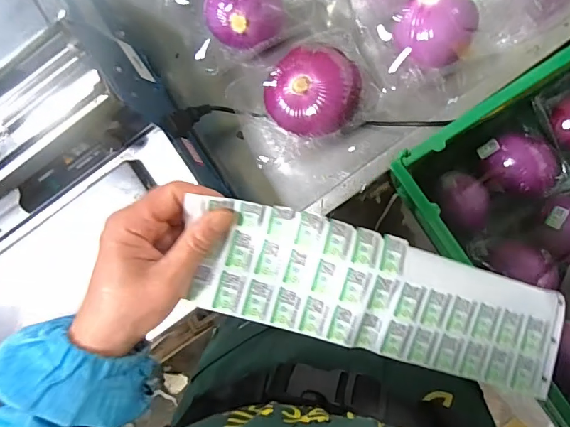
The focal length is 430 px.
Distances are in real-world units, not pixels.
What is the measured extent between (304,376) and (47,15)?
434mm

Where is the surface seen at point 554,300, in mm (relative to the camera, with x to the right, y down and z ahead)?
(199, 64, 303)

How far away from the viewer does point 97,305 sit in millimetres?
278

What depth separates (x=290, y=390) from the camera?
12.62 inches

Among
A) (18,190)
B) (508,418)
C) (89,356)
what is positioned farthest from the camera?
(508,418)

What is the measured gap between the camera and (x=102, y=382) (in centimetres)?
28.1

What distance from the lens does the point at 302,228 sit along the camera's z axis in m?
0.285

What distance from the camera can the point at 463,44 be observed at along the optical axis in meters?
0.468

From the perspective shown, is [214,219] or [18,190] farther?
[18,190]

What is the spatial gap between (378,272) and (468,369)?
0.099 m

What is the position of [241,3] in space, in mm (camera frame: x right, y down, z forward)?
(-50, -246, 499)

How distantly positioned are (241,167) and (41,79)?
0.941 feet

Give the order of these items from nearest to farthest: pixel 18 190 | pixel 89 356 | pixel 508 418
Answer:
pixel 89 356 < pixel 18 190 < pixel 508 418

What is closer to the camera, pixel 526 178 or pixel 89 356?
pixel 89 356

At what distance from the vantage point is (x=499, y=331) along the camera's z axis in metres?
0.300

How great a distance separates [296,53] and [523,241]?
361 mm

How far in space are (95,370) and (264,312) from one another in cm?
10.9

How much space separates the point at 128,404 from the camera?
11.64 inches

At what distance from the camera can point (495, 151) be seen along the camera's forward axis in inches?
19.73

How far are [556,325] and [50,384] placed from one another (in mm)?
338

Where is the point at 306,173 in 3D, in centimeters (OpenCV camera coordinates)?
(3.0, -5.3, 56.5)

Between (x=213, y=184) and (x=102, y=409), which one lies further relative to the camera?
(x=213, y=184)

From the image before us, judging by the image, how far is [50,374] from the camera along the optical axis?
27.3 cm
